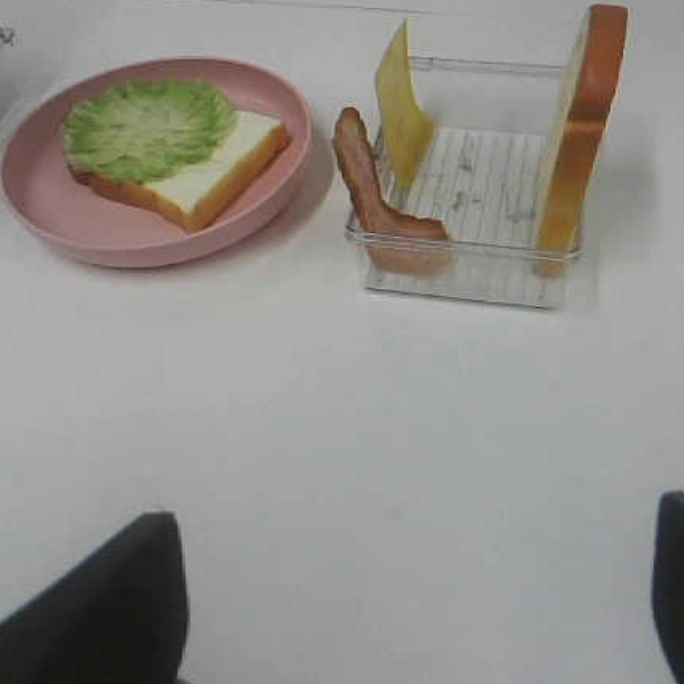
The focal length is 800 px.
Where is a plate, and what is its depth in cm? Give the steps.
Location: (90, 227)
Edge pixels: (1, 186), (309, 139)
Apparent size = √((309 − 1)² + (186 − 139)²) = 312 px
Physical size ≈ 19.8 cm
Depth = focal length × physical size / apparent size = 800 × 19.8 / 312 = 50.8 cm
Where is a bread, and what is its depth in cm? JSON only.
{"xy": [590, 79], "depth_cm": 40.2}
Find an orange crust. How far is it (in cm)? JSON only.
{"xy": [131, 194], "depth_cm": 52.2}
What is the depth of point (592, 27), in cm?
41.5
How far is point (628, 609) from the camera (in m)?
0.353
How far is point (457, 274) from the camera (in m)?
0.461
